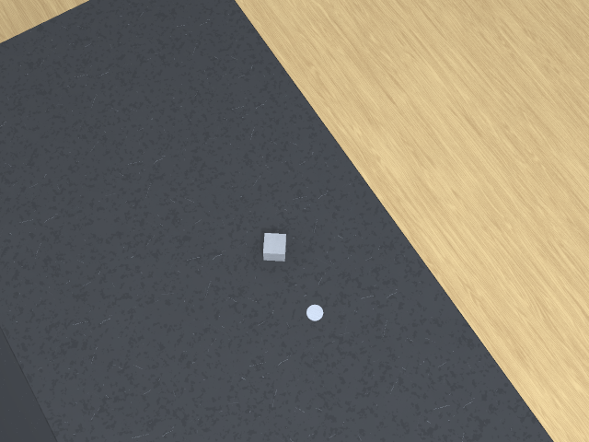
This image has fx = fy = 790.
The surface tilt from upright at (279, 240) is 90 degrees.
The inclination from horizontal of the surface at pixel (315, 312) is 0 degrees.
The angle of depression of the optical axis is 68 degrees.
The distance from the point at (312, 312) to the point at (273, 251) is 10.6 centimeters.
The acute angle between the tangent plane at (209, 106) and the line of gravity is 90 degrees.
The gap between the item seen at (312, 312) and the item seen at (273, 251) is 8.0 centimeters.
